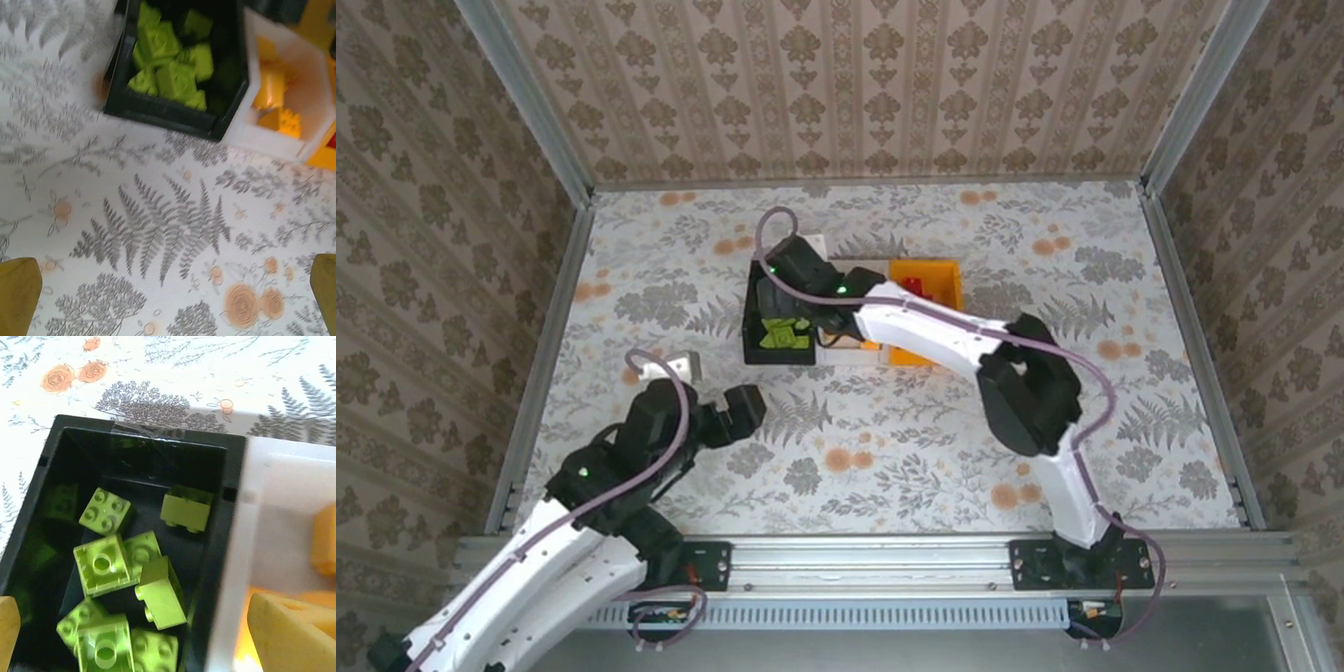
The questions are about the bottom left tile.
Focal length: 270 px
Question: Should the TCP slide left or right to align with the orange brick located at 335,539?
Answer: right

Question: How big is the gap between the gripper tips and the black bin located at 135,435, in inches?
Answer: 4.1in

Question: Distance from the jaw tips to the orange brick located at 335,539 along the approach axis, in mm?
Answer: 70mm

